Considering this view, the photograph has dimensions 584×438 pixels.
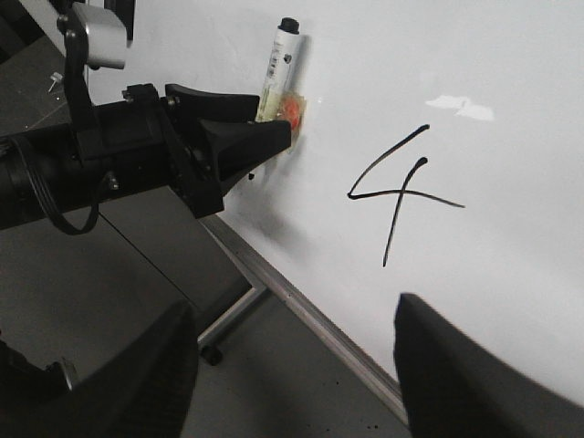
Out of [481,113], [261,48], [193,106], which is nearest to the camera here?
[481,113]

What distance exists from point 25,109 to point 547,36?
4.145 feet

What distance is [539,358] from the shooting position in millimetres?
216

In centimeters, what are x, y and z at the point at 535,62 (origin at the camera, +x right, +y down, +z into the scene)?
(10.8, -6.7, 20.4)

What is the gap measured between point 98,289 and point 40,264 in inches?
6.34

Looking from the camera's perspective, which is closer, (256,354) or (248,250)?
(248,250)

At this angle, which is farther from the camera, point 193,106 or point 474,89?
point 193,106

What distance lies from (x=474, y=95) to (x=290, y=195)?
0.173m

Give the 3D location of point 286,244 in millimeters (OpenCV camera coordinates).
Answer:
(-7, 29, 379)

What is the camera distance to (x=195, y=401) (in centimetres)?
134.5

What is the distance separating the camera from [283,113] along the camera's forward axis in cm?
34.6

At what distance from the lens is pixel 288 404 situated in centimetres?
123.4

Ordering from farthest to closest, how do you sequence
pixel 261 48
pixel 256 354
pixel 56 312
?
pixel 256 354, pixel 56 312, pixel 261 48

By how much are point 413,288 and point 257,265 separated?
0.176 meters

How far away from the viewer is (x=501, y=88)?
218mm

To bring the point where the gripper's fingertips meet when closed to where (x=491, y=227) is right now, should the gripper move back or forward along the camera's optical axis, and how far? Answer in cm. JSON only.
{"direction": "forward", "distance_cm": 11.2}

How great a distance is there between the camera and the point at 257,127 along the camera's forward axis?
0.312 metres

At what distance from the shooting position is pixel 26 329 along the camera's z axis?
110.0cm

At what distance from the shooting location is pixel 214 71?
1.418 ft

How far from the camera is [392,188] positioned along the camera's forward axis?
27.9cm

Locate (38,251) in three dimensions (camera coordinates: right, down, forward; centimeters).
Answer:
(-59.6, 9.7, 104.6)

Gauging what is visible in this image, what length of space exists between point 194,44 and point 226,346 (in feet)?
3.795

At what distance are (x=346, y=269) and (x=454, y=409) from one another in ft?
0.798

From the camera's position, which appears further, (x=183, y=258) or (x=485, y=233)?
(x=183, y=258)

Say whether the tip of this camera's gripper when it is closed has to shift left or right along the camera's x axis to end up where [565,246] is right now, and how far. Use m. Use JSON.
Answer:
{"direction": "right", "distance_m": 0.120}

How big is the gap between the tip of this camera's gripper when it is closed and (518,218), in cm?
14.9

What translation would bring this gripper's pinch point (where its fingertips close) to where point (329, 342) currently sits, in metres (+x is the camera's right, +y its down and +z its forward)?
(0.025, 0.069, 0.222)
